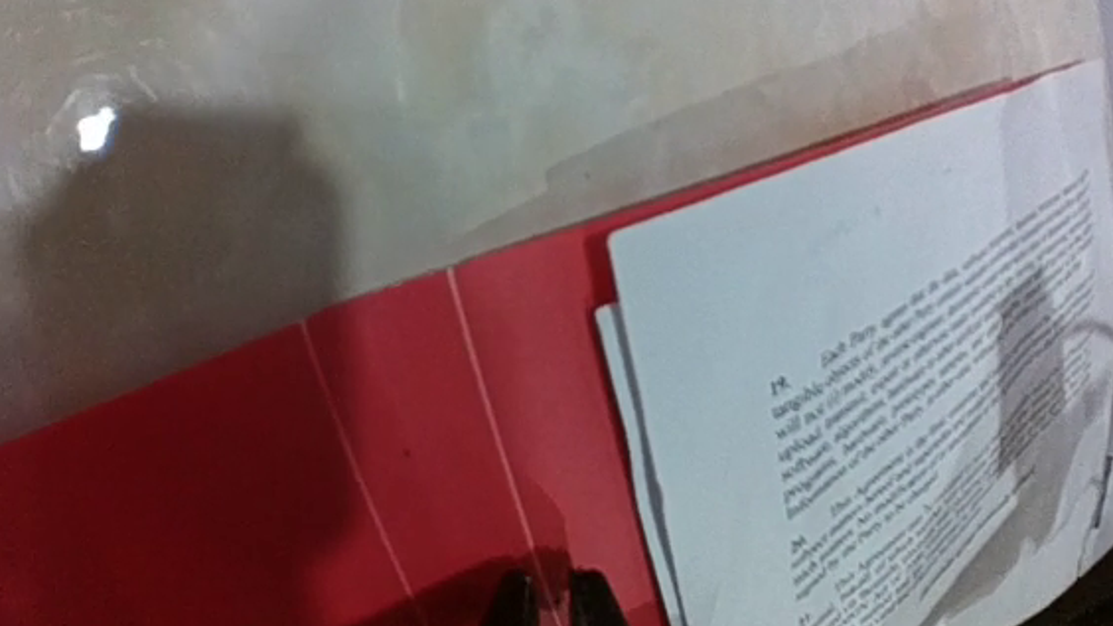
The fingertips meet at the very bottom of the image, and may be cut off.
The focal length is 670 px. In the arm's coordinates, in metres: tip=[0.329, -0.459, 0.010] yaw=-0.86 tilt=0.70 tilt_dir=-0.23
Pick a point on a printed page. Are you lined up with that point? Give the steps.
Printed page: at (869, 358)
Spot straight below the gripper: (540, 588)
Gap right in the image ≈ 0.075 m
Gap up in the image ≈ 0.029 m
Image right, in the arm's axes = (cos(yaw), sin(yaw)) = (cos(-0.86), sin(-0.86)) = (0.652, -0.758)
Image up, in the arm's axes = (-sin(yaw), cos(yaw)) = (0.758, 0.652)
Move = gap right × image right + gap up × image up = 0.075 × (0.652, -0.758) + 0.029 × (0.758, 0.652) = (0.071, -0.038) m
Target = tip + move = (0.329, -0.459) + (0.071, -0.038) = (0.400, -0.497) m
Distance to move = √(0.071² + (-0.038)²) = 0.081 m
Lined up (within 0.02 m)? 0.081 ≥ 0.02, so no
